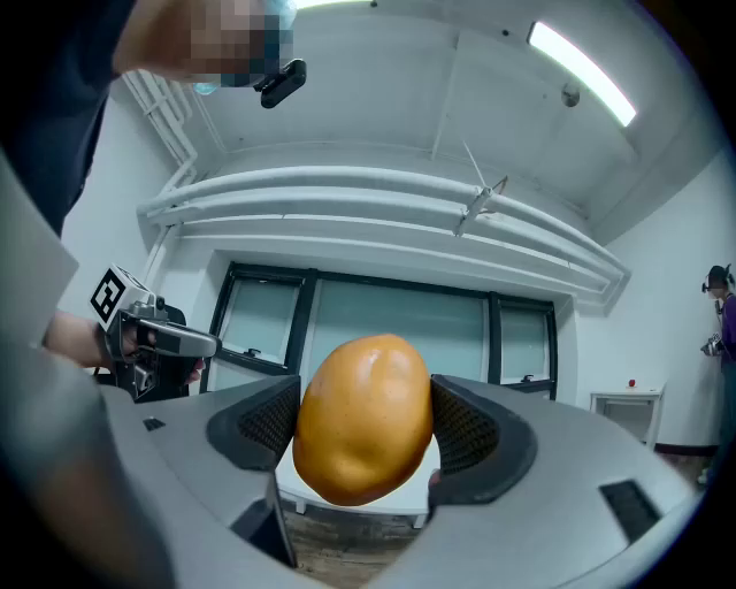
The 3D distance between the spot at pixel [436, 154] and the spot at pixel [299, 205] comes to 1.7 m.
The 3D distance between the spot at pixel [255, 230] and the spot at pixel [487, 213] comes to 1.9 m.
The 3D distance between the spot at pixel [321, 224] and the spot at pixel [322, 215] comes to 0.2 m.
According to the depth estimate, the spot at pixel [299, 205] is 1.1 m from the camera.
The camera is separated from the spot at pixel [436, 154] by 1.6 m.
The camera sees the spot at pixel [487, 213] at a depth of 1.0 m.
